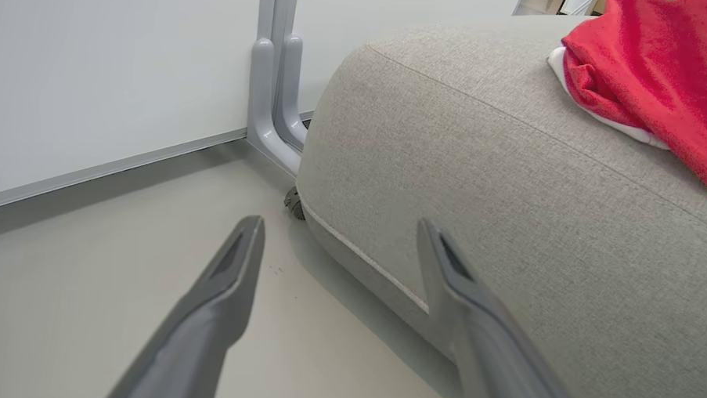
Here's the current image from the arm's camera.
Along the camera's viewing axis, pixel (492, 362) is 6.6 cm out.
The depth of pixel (547, 77) is 35.4 cm.
Between the seat at pixel (532, 214) and the grey stand at pixel (275, 95), the one that comes first in depth is the seat.
The vector from pixel (420, 69) to the jersey at pixel (704, 56) has a length of 21.5 cm.
